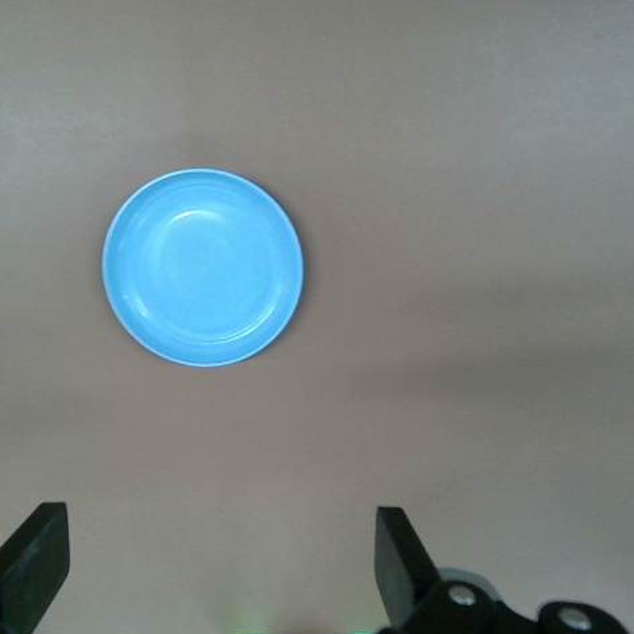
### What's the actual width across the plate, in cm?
It measures about 20.1 centimetres.

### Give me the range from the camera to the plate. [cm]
Close to 53.8 centimetres.

